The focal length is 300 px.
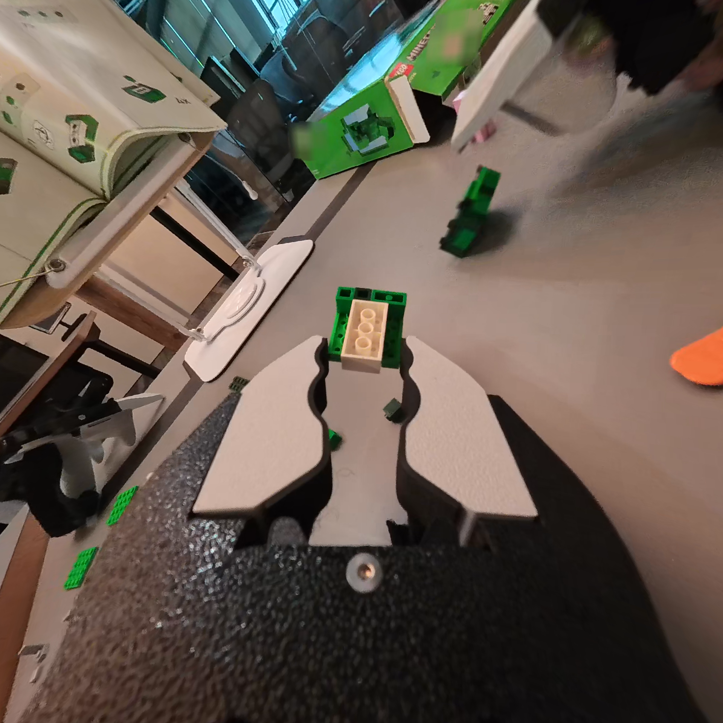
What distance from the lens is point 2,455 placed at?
1.014 feet

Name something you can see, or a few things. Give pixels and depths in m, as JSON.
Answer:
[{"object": "open instruction booklet", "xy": [78, 117], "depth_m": 0.254}, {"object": "grey table", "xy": [548, 391], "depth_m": 0.132}, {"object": "white brick", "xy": [366, 328], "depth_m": 0.130}]

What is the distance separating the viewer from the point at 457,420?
0.09 metres

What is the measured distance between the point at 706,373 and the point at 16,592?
580 mm

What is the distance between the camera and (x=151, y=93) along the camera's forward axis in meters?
0.31

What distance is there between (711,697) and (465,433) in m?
0.08

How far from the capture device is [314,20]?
2743mm

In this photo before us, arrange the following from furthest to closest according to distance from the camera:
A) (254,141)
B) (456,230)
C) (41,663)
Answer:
(254,141)
(41,663)
(456,230)

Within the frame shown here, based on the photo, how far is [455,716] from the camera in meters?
0.04

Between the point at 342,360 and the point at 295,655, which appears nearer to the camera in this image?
the point at 295,655

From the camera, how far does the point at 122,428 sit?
14.90 inches

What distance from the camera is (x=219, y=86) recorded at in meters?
4.21

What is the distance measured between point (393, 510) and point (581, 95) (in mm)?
214

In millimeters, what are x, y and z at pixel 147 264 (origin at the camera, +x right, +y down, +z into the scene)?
(-2184, -991, 3089)

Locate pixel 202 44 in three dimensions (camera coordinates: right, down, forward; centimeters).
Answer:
(-236.3, -469.6, 449.6)

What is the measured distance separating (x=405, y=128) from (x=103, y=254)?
35.2 cm

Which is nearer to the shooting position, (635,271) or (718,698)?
(718,698)

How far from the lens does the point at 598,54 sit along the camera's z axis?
5.19 inches
